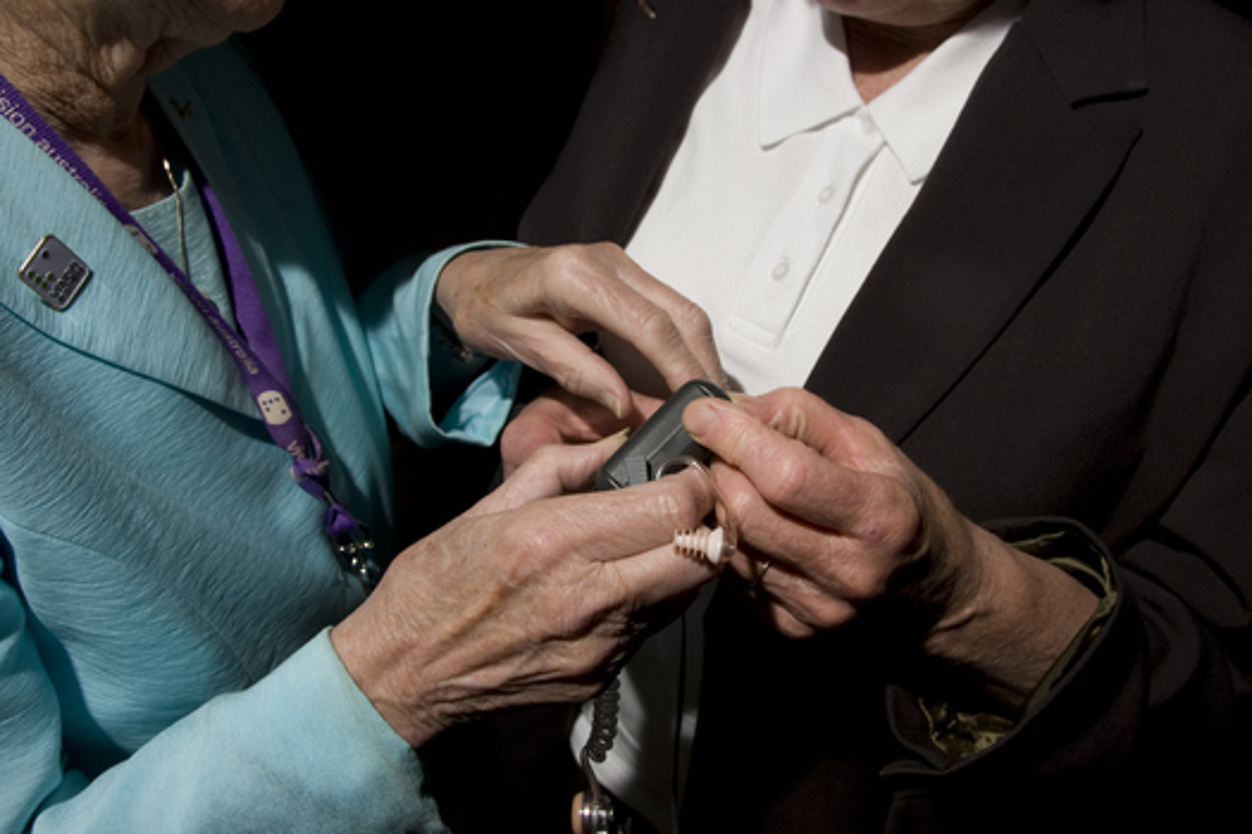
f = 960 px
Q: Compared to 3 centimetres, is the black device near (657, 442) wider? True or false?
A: true
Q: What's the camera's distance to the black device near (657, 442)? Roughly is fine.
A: approx. 59 centimetres
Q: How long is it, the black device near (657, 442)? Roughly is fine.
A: approx. 10 centimetres
